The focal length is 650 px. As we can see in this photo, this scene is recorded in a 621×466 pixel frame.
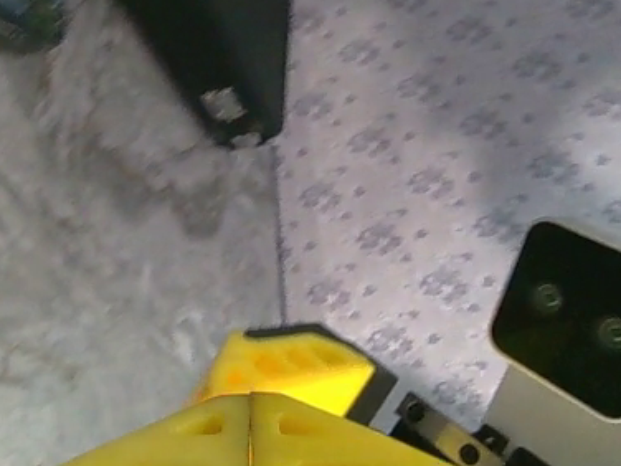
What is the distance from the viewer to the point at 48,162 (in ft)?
1.092

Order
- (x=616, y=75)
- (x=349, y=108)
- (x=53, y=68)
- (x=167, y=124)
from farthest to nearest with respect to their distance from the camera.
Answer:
(x=349, y=108) → (x=616, y=75) → (x=167, y=124) → (x=53, y=68)

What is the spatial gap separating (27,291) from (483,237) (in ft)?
1.766

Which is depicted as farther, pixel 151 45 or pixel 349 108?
pixel 349 108

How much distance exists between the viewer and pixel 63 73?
35.2 cm

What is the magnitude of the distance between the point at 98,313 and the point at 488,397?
479 mm

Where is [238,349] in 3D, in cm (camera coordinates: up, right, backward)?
(-3.0, -1.9, -16.8)

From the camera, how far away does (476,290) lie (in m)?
0.730

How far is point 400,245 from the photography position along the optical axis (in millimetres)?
758

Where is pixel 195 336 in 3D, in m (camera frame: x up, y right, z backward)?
(-0.077, -0.087, -0.487)

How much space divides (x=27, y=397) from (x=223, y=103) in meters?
0.270

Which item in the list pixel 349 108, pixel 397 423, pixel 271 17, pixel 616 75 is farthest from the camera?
pixel 349 108

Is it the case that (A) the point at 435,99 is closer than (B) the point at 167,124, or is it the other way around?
(B) the point at 167,124

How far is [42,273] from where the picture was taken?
1.047ft

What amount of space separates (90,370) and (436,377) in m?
0.461

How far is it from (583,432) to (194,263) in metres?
0.353

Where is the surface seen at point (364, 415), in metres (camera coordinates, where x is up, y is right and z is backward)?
(-0.052, 0.015, -0.193)

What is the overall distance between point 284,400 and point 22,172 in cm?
26.9

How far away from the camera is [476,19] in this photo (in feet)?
2.522

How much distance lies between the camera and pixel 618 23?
0.727 metres

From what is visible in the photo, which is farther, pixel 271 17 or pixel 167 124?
pixel 271 17

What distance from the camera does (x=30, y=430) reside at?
11.87 inches

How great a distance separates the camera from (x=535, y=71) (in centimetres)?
74.4
